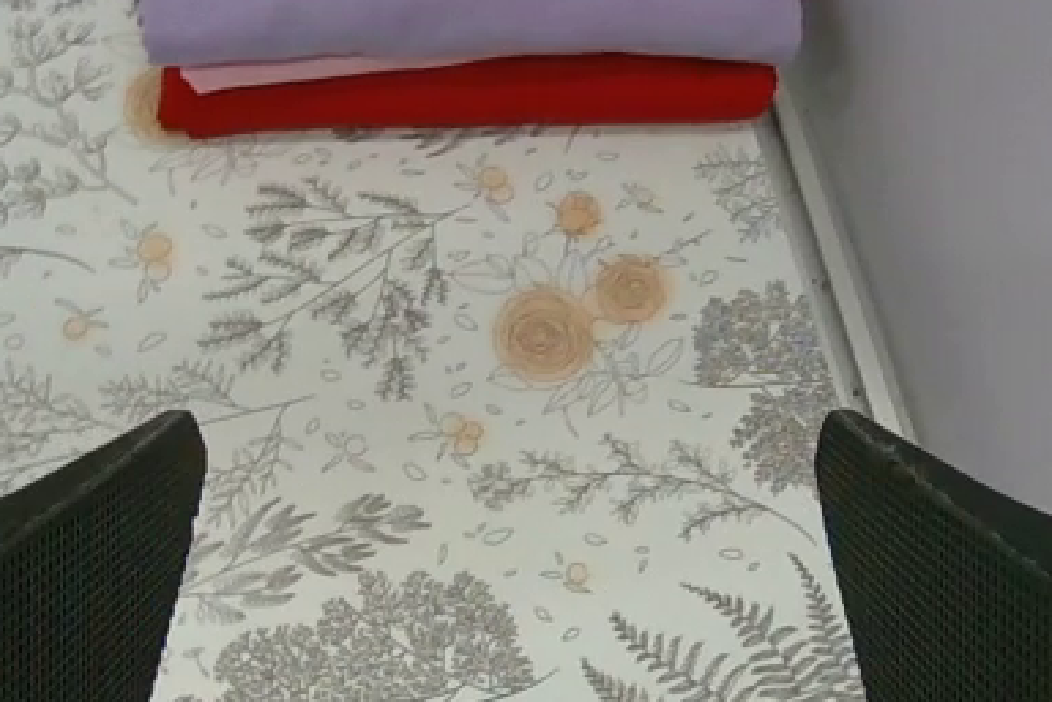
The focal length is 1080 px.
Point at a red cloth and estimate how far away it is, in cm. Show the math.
Pixel: (531, 88)
Edge pixels: (159, 103), (773, 85)
Size in pixels = sqrt((773 - 159)**2 + (103 - 85)**2) = 614 px
Real size ~ 25.3 cm
Distance from the camera = focal length * real size / size in pixels = 1080 * 25.3 / 614 = 44.5 cm
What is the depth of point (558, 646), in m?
0.382
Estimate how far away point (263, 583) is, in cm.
38.0
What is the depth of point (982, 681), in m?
0.097
